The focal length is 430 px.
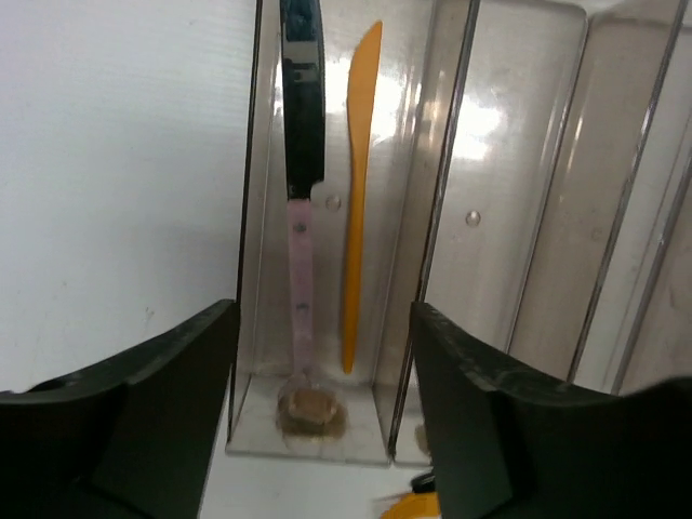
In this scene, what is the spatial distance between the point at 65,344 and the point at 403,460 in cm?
20.3

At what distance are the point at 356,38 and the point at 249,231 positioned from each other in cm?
11.4

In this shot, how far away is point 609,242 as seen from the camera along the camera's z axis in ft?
0.791

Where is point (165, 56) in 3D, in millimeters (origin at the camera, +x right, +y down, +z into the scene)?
(-85, -103, 209)

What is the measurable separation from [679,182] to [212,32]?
10.46 inches

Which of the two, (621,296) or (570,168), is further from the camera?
(621,296)

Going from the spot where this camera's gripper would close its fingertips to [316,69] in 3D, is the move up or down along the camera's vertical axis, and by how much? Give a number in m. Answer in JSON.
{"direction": "up", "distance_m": 0.094}

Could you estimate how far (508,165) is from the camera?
23.1 cm

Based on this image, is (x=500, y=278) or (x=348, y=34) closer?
(x=348, y=34)

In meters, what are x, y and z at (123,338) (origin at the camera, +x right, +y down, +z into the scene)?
(-0.127, 0.045, 0.249)

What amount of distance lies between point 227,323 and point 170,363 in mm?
45

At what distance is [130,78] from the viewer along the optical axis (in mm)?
211

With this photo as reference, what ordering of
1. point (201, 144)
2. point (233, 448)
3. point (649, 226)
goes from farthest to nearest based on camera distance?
point (649, 226)
point (201, 144)
point (233, 448)

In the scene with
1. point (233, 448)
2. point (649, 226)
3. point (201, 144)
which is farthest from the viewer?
point (649, 226)

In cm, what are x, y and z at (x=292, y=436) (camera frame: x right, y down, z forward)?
(-2.3, 8.6, 21.1)

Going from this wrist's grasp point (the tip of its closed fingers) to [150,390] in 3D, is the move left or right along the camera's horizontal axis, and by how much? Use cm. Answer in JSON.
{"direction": "left", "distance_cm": 3.2}

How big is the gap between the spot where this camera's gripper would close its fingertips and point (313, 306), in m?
0.099

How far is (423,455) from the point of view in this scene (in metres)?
0.211

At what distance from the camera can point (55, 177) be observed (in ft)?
0.730

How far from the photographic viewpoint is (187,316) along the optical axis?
0.247 m

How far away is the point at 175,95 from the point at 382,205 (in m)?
0.121

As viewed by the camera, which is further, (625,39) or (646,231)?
(646,231)

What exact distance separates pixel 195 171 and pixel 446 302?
15.9 cm

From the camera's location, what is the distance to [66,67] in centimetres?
20.8

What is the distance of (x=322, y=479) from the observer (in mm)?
284

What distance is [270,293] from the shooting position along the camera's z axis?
0.245 meters

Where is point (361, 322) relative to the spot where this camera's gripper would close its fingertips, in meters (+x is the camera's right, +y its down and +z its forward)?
(0.019, 0.018, 0.103)
